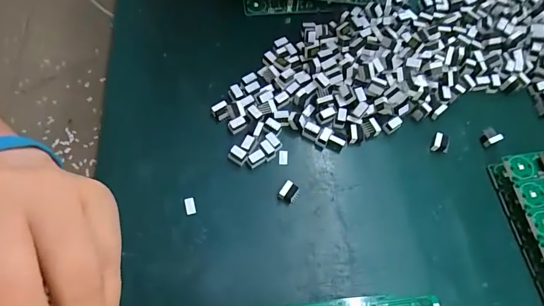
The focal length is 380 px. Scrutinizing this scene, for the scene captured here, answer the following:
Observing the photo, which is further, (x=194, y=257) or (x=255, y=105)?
(x=255, y=105)

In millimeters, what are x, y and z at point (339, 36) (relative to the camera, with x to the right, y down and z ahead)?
(58, -100, 329)

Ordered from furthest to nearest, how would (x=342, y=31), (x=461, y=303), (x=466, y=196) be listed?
(x=342, y=31) → (x=466, y=196) → (x=461, y=303)

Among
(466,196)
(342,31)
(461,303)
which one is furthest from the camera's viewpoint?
(342,31)

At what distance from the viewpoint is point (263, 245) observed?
26.6 centimetres

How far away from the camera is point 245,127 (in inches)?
11.82

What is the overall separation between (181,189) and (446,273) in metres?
0.197

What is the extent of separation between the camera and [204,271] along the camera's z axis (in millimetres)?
256

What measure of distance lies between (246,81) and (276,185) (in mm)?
90

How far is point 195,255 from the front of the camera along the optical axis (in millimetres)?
261

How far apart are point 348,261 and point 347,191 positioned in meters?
0.052

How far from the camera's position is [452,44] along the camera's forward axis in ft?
1.105

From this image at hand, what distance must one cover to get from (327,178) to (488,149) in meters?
0.135

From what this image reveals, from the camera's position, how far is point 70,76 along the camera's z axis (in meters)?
1.179

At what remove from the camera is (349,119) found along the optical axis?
12.01 inches

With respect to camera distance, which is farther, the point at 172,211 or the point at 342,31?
the point at 342,31

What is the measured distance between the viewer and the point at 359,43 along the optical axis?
32.1 cm

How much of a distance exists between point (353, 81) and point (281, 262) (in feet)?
0.509

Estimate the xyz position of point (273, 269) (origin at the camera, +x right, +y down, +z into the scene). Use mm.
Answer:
(1, 80, 259)

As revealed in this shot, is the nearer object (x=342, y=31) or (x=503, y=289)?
(x=503, y=289)

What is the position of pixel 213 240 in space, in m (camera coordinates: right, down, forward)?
(-0.041, 0.061, 0.265)

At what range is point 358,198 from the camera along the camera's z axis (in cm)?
28.5

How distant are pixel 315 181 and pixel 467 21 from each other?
0.211 metres
